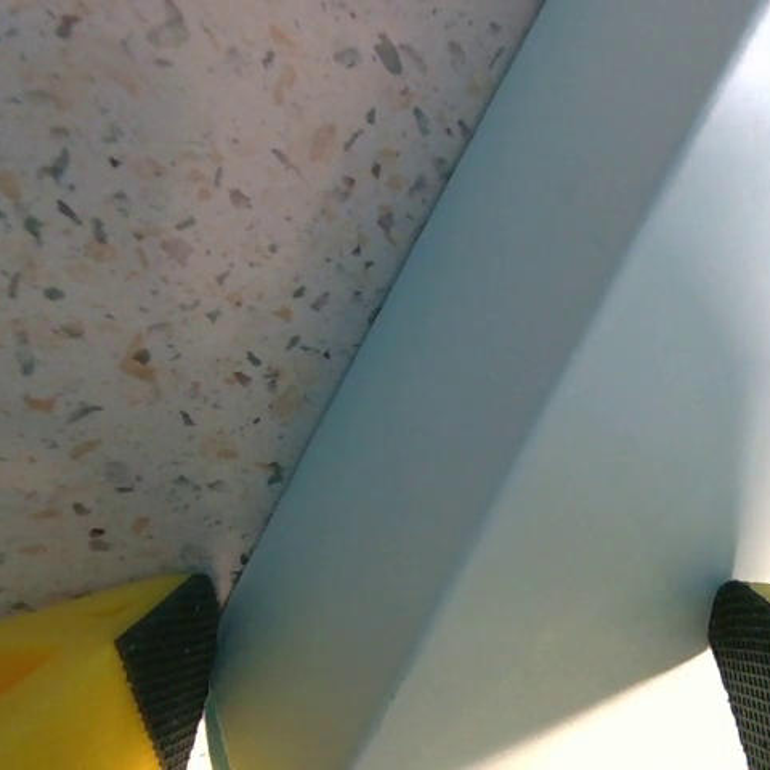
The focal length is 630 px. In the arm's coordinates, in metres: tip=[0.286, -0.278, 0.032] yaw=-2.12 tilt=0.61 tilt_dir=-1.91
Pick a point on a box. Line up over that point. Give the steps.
Box: pixel (589, 400)
Spot straight below the gripper: (468, 613)
Gap right in the picture ≈ 0.004 m
Gap up in the picture ≈ 0.039 m
Picture right, in the arm's axes = (cos(yaw), sin(yaw)) = (cos(-2.12), sin(-2.12)) = (-0.522, -0.853)
Picture up, in the arm's axes = (-sin(yaw), cos(yaw)) = (0.853, -0.522)
Move = gap right × picture right + gap up × picture up = 0.004 × (-0.522, -0.853) + 0.039 × (0.853, -0.522) = (0.031, -0.024) m
New position = tip + move = (0.286, -0.278) + (0.031, -0.024) = (0.317, -0.302) m
Length of the move = √(0.031² + (-0.024)²) = 0.039 m
Lined up before the move (within 0.02 m)? 0.039 ≥ 0.02, so no
